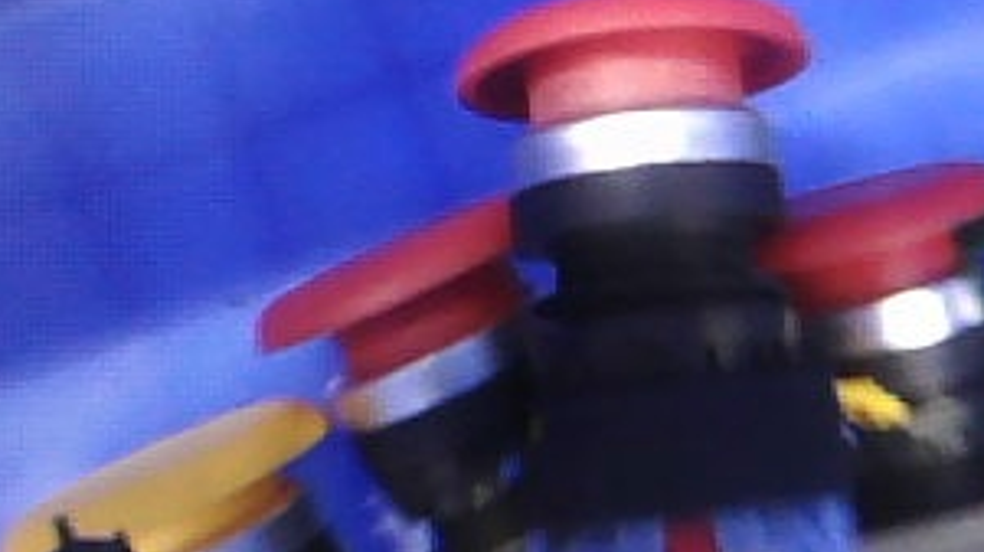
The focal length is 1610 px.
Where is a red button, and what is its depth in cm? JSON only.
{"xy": [629, 50], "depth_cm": 15.7}
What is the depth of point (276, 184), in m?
0.199
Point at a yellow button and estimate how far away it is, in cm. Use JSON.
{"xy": [191, 491], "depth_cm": 16.7}
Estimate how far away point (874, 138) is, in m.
0.202
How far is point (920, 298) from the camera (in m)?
0.176
